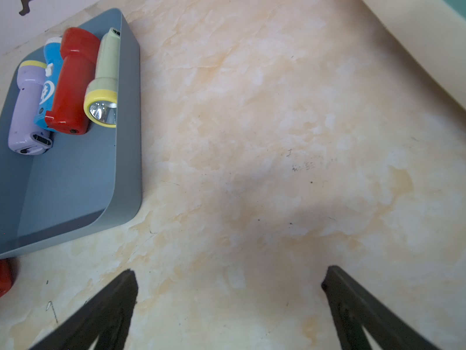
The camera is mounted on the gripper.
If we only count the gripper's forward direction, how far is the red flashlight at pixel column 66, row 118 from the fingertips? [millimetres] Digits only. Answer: 165
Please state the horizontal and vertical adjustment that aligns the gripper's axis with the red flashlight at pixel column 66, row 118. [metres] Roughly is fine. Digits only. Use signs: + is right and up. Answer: [-0.20, 0.04]
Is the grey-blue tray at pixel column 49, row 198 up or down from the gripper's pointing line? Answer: down
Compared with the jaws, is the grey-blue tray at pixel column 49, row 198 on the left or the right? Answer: left
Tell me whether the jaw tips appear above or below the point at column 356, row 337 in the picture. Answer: above
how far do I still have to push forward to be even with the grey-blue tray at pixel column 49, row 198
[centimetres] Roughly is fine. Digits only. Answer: 13
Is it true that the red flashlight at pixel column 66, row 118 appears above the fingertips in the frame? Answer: yes
